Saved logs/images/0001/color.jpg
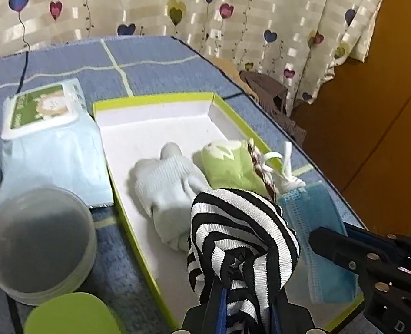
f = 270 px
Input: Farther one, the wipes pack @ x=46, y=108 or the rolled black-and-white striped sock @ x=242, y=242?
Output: the wipes pack
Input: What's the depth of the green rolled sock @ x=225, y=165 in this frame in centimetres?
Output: around 23.3 cm
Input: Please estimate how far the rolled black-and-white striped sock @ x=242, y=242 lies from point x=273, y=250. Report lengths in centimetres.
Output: around 1.4 cm
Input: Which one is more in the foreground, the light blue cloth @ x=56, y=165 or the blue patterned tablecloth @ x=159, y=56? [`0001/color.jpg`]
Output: the light blue cloth
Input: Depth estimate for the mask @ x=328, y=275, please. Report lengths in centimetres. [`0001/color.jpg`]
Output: around 15.2 cm
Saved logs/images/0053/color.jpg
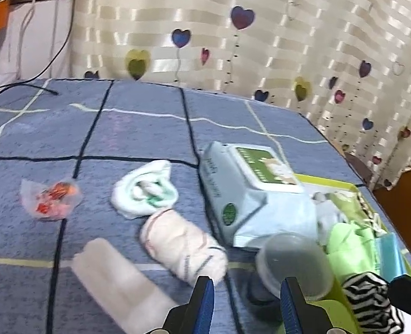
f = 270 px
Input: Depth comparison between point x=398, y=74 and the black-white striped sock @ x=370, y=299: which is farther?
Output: point x=398, y=74
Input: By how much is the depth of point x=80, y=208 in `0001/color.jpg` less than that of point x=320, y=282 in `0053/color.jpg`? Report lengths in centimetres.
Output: 5.1 cm
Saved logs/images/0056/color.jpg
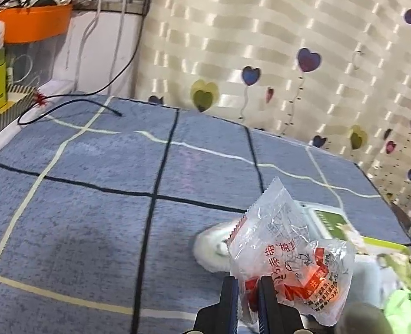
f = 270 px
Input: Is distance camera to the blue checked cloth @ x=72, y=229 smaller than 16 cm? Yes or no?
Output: no
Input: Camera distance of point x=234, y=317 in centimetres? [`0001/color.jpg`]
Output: around 9.3 cm
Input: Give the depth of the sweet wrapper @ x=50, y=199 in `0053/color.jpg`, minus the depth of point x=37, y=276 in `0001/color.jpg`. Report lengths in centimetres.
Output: 13.2 cm
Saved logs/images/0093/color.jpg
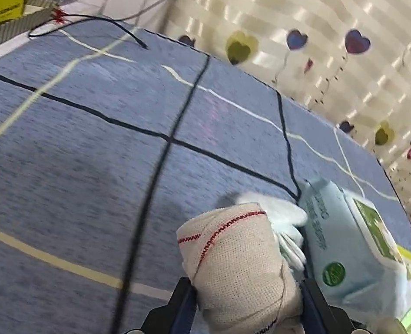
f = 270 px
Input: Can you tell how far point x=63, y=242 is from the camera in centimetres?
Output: around 16.3 cm
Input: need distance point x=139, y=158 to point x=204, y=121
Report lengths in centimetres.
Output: around 11.9 cm
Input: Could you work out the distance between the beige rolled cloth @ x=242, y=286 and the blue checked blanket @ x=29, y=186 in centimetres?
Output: around 17.8 cm
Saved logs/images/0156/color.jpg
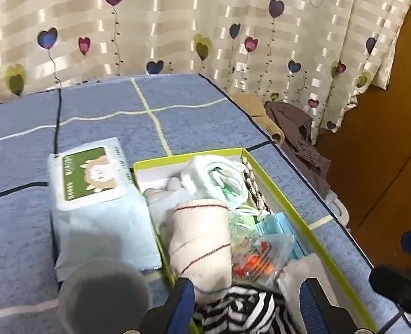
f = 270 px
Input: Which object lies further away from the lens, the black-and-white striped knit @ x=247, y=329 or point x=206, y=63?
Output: point x=206, y=63
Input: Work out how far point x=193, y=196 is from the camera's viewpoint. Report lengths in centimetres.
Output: around 25.7 cm
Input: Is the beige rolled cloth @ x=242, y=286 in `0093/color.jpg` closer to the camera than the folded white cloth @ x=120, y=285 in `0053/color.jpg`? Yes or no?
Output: yes
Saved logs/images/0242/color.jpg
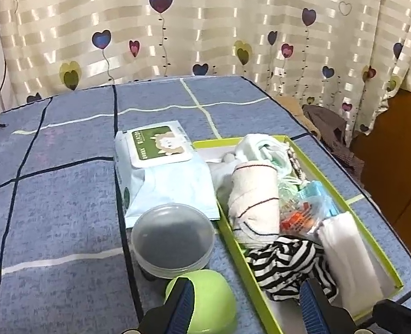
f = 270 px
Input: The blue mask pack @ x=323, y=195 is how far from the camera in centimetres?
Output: around 26.6 cm
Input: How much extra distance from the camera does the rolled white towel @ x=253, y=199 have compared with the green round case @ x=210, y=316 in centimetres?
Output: around 7.6 cm
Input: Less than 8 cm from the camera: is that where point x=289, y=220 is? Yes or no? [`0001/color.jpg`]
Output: no
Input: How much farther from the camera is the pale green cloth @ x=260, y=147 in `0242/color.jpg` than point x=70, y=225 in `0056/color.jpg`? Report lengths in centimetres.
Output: 4.7 cm
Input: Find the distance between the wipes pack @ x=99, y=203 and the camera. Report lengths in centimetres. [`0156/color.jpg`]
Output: around 20.7 cm
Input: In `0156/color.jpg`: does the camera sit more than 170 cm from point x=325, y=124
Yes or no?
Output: no
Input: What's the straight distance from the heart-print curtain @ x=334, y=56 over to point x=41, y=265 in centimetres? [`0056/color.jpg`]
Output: around 71.8 cm
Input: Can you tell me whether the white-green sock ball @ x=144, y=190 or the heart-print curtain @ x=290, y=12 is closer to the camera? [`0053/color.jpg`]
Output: the white-green sock ball
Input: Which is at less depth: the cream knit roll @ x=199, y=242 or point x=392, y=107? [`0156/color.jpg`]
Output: the cream knit roll @ x=199, y=242
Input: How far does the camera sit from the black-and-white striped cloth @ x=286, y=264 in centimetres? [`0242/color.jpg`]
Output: around 21.3 cm
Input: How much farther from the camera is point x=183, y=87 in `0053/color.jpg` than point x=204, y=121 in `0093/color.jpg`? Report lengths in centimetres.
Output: 31.5 cm
